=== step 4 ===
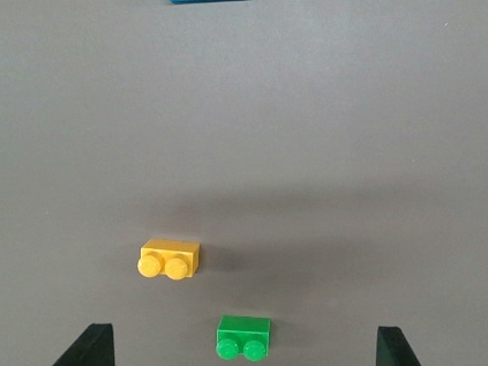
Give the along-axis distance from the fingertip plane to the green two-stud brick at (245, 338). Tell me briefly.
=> The green two-stud brick at (245, 338): 35.3 centimetres.
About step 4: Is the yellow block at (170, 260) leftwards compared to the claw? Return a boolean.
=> True
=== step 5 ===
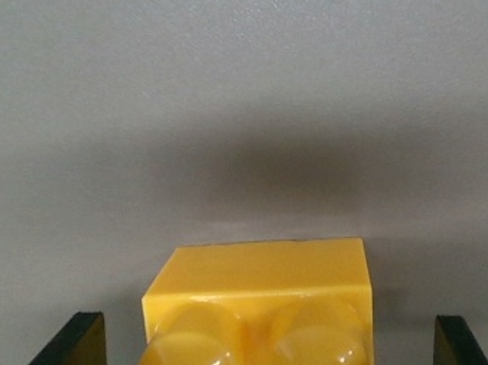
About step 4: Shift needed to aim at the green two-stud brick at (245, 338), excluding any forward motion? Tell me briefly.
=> Roughly 2.7 centimetres left and 17.3 centimetres down.
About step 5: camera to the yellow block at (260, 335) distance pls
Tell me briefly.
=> Looks like 14.0 centimetres.
